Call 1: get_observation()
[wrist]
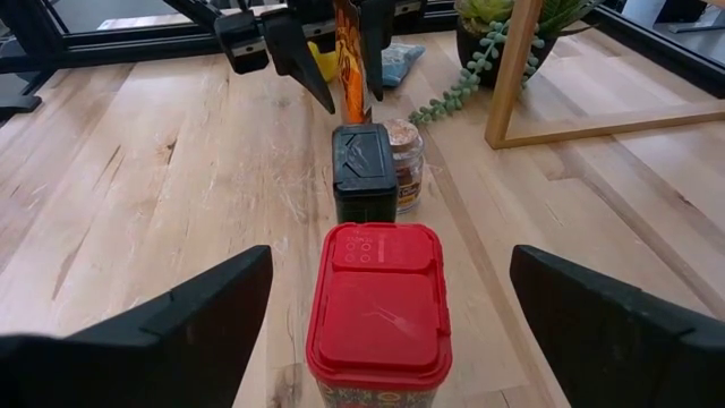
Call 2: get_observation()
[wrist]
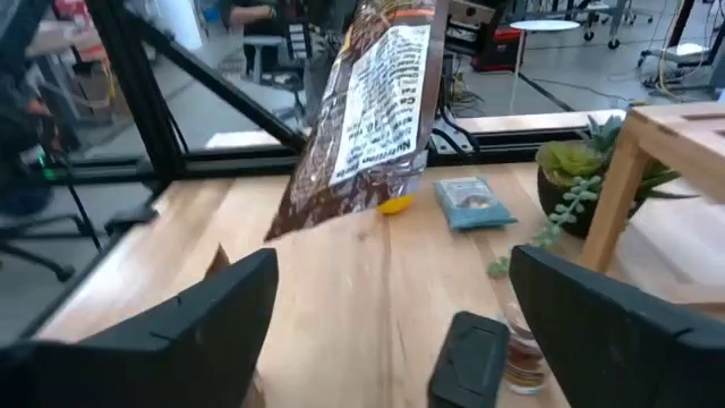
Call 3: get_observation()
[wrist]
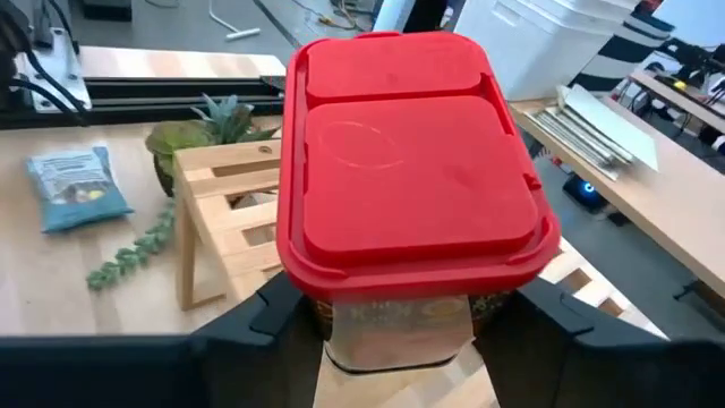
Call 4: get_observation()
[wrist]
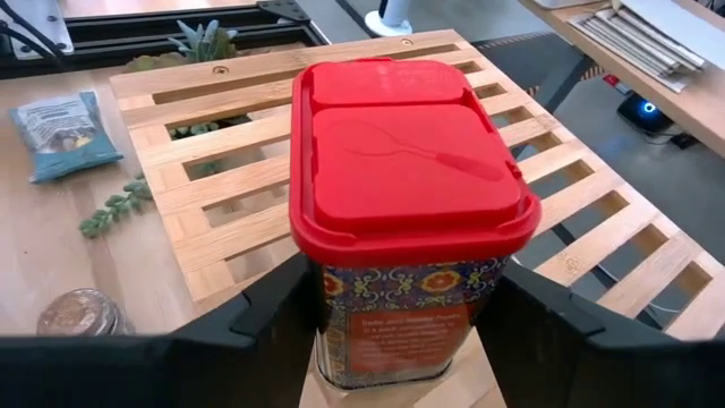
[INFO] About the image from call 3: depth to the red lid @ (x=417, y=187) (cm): 6.0
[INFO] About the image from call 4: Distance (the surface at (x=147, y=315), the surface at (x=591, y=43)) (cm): 93.1
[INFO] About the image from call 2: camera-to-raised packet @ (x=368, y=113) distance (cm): 12.4
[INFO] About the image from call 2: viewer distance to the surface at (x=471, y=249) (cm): 37.5
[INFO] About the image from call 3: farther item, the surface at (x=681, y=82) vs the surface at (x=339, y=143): surface at (x=681, y=82)
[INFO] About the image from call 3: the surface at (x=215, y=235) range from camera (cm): 18.8
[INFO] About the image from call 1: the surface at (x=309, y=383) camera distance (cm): 18.7
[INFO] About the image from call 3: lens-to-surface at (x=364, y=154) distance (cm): 6.3
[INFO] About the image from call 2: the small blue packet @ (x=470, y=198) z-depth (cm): 42.0
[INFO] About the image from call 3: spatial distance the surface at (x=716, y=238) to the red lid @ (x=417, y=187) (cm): 114.2
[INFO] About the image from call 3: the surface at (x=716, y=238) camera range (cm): 84.9
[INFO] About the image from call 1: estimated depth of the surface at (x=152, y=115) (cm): 38.0
